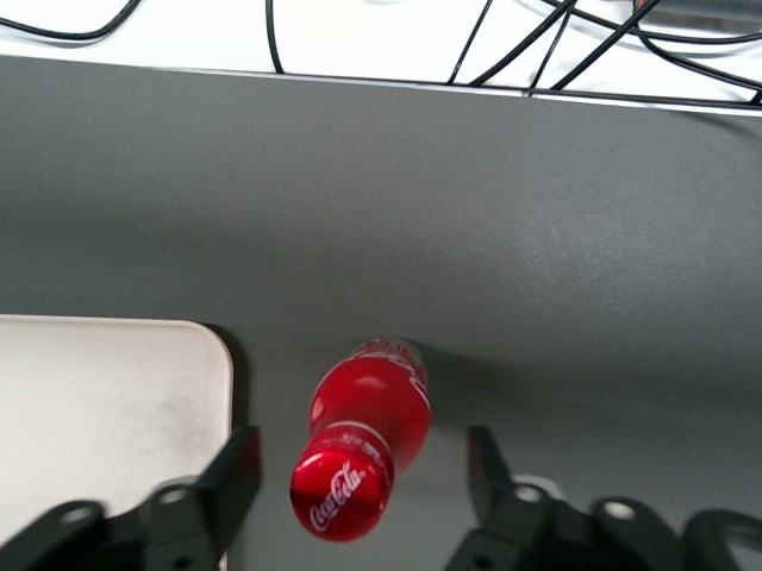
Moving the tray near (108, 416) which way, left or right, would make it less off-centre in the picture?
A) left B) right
B)

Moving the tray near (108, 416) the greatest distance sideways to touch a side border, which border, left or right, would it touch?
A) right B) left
A)

